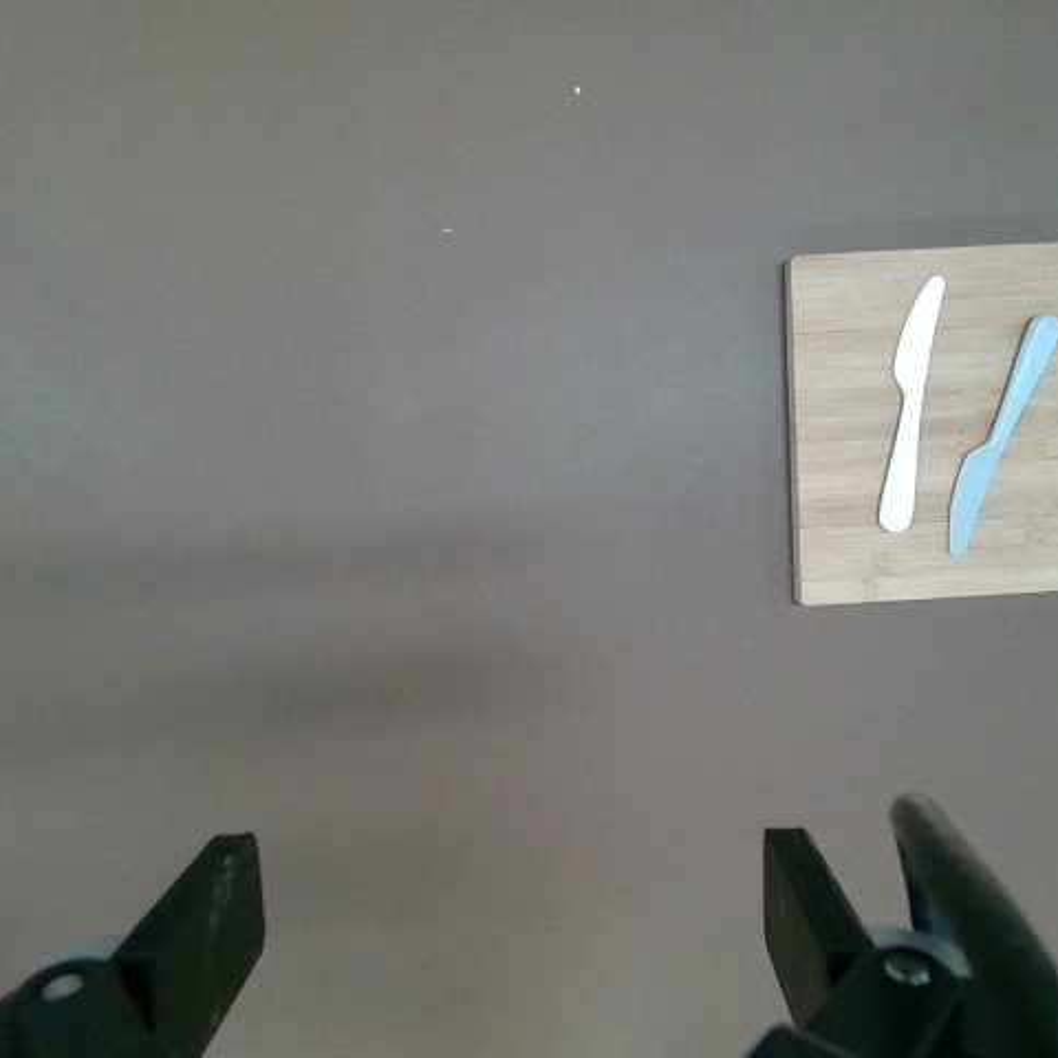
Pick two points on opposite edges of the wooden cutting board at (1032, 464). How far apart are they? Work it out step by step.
Real span ~ 23.4 cm
Edges: (1023, 244), (1038, 590)
Span in pixels = sqrt((1038 - 1023)**2 + (590 - 244)**2) = 346 px
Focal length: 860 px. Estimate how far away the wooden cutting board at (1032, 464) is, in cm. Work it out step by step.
Depth = focal length * real span / span in pixels = 860 * 23.4 / 346 = 58.2 cm
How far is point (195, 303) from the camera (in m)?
0.573
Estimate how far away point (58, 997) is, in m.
0.101
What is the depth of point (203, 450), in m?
0.583
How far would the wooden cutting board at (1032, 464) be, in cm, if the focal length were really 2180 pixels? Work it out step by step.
Depth = focal length * real span / span in pixels = 2180 * 23.4 / 346 = 147.4 cm
